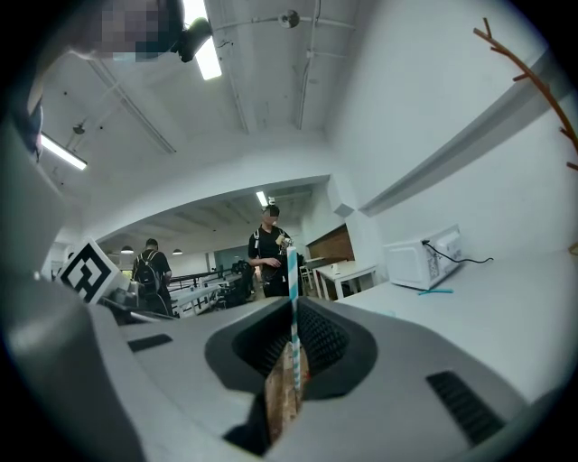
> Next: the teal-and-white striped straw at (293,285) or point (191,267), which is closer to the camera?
The teal-and-white striped straw at (293,285)
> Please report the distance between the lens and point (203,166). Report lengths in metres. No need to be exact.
1.87 metres
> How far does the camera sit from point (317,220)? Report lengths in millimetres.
3996 millimetres
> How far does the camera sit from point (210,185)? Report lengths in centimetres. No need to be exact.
182 centimetres
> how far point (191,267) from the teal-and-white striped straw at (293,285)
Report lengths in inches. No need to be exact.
254 inches
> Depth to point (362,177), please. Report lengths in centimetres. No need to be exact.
145 centimetres
